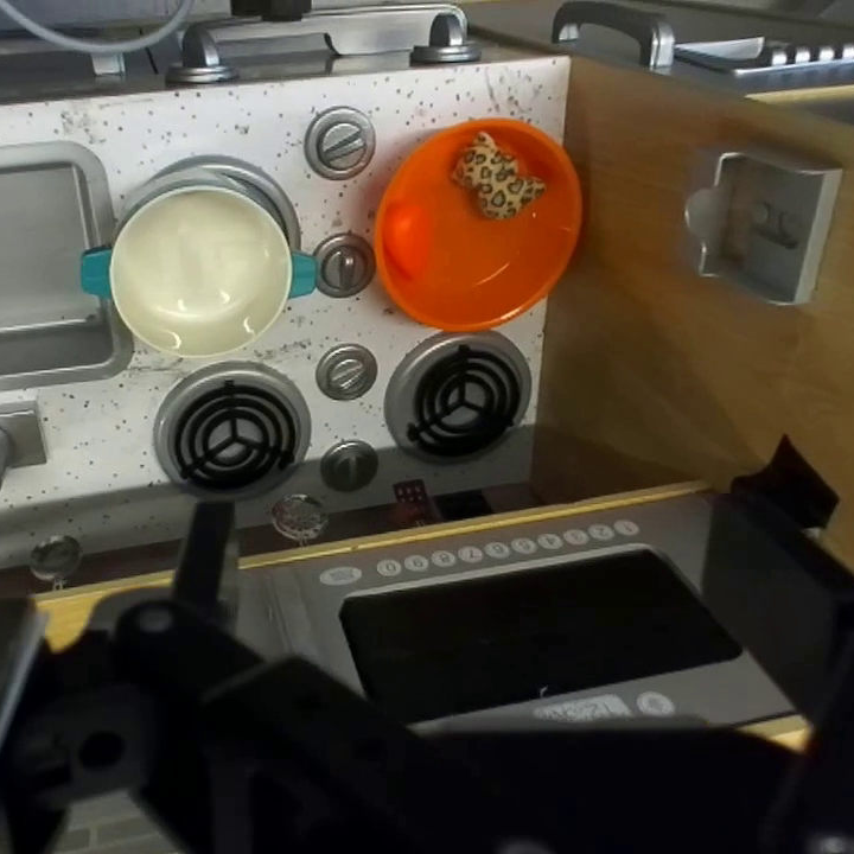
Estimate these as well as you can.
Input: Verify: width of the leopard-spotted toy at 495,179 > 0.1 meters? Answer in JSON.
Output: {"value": false}
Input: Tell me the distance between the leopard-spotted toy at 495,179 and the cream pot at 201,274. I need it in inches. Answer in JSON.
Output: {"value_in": 9.1}
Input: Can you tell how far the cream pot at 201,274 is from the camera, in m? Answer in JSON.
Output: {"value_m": 0.647}
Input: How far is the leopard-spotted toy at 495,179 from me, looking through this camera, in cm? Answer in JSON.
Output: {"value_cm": 65.5}
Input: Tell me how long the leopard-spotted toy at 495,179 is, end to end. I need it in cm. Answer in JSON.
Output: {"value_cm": 6.6}
